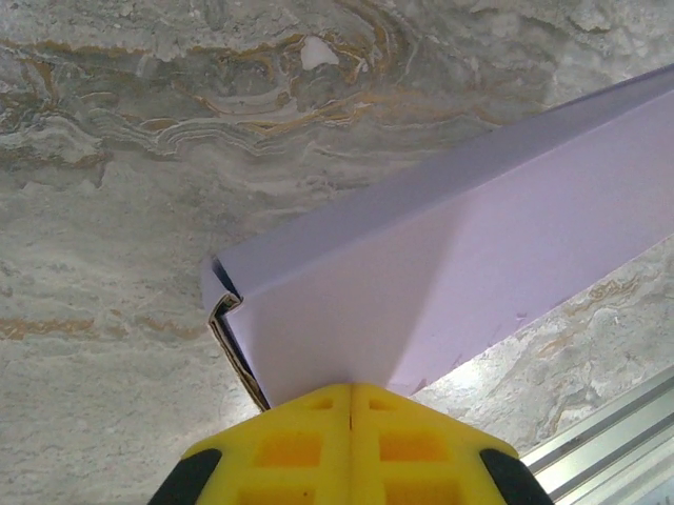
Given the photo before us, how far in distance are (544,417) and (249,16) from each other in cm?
32.3

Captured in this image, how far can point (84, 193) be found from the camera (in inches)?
7.79

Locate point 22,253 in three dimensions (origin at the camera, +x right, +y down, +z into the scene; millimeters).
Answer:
(-149, 0, 191)

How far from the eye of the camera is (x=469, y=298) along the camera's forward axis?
0.331ft

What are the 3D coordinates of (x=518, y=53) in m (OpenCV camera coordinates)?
(0.118, -0.134, 0.275)

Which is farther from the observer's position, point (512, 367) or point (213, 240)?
point (512, 367)

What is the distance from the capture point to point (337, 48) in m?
0.235

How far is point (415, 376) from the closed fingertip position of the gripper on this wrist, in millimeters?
18

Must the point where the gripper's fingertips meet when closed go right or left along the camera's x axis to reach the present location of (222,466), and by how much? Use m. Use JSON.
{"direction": "left", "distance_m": 0.018}

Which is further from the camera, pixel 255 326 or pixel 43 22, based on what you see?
pixel 43 22

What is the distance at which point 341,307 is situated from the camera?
9.1cm

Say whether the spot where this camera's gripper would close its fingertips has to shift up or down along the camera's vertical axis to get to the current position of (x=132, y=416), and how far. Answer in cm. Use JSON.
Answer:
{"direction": "down", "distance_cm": 4.8}

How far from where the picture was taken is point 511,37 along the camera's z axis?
0.893 ft

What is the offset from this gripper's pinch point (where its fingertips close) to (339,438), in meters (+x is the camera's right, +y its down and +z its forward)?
(-0.002, -0.005, -0.027)

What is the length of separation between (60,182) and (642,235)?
23.5cm

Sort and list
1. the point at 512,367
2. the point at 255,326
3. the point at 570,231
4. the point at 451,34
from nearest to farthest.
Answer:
the point at 255,326 → the point at 570,231 → the point at 451,34 → the point at 512,367

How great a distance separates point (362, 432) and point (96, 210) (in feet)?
0.615

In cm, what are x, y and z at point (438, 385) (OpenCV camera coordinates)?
(6.2, 8.6, 26.6)

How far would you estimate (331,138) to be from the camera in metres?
0.236

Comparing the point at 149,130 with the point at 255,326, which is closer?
the point at 255,326

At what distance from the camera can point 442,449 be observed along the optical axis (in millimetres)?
65

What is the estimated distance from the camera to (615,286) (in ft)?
1.025

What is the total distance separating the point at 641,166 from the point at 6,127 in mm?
251

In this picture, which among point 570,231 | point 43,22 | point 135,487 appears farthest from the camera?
point 135,487

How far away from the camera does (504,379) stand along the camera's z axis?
0.283 metres

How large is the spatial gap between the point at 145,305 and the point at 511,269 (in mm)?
178

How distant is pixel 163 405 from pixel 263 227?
0.350 feet
